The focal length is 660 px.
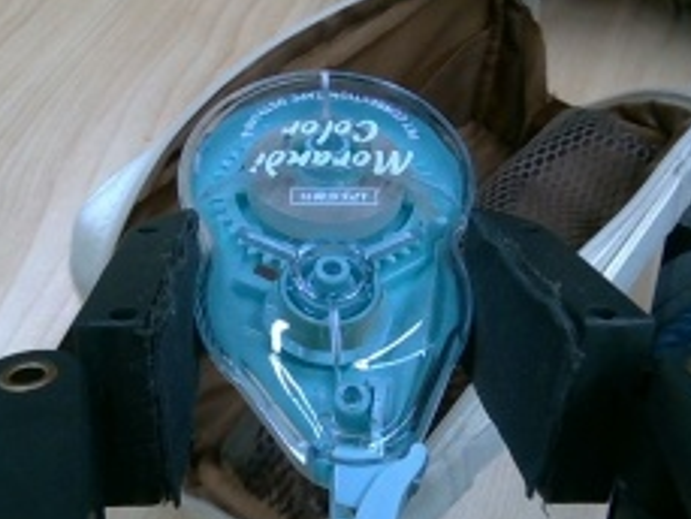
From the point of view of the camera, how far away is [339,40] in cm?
21.0

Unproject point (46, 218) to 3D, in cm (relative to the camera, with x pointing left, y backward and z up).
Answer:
(12.9, -27.2, 1.8)

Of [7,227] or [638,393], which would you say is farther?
[7,227]

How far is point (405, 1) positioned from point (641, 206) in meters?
0.101

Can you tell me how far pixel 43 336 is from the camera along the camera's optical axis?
0.798 feet

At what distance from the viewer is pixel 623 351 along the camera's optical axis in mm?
77

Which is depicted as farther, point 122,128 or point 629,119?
point 122,128

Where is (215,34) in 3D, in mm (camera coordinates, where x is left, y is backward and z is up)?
(69, -346, 119)

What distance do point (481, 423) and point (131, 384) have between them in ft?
0.332

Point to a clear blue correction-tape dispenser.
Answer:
[330,282]

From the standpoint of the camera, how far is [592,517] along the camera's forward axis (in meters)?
0.242

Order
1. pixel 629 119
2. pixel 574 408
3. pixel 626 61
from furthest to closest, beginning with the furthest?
1. pixel 626 61
2. pixel 629 119
3. pixel 574 408

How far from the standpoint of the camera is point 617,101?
267 millimetres

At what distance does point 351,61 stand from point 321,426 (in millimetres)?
156

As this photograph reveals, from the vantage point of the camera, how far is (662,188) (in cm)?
20.3

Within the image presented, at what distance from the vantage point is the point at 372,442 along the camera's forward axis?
90 millimetres

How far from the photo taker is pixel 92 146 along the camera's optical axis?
296mm

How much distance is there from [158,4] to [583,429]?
34.1cm
